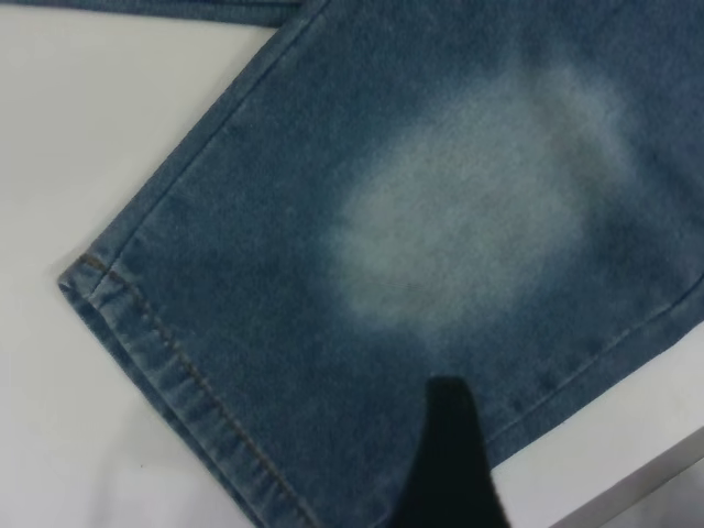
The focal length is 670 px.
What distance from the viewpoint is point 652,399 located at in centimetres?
32.0

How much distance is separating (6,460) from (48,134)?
0.449 feet

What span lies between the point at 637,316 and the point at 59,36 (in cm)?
27.8

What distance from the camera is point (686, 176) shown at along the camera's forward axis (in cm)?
31.0

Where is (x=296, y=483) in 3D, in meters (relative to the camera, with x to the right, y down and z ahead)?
(-0.028, 0.094, 0.298)

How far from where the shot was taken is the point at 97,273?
286 mm

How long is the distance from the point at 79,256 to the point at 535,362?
205 millimetres

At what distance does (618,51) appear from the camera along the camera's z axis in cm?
30.5

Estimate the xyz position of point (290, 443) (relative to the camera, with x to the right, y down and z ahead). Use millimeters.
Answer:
(-30, 76, 297)

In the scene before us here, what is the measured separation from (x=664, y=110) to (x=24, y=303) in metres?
0.291

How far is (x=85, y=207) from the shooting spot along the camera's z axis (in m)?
0.284

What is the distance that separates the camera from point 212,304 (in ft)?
0.951

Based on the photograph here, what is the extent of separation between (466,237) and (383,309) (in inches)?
1.97

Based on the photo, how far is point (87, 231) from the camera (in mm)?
285

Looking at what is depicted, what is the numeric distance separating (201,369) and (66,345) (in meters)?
0.057

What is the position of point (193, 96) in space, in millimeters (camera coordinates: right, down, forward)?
(-70, -74, 284)

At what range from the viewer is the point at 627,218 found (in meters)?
0.310

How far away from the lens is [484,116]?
0.299 m
